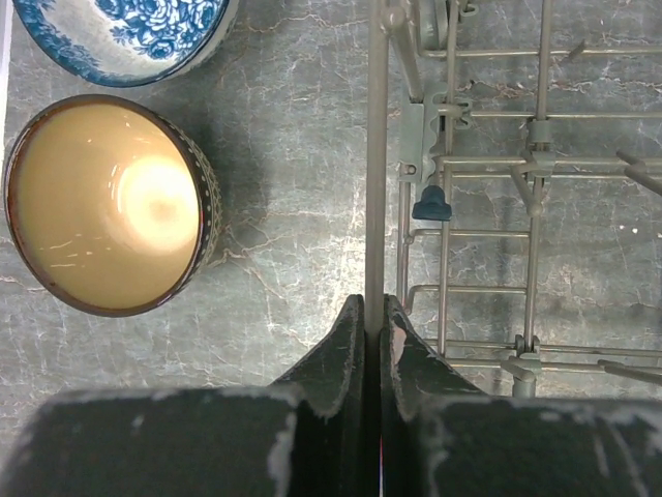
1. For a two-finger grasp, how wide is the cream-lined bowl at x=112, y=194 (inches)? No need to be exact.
4 in.
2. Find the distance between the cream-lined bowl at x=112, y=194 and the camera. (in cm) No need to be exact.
26 cm.
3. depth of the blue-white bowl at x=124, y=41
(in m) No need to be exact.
0.25 m.
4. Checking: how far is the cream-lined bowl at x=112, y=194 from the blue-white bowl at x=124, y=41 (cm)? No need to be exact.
9 cm.
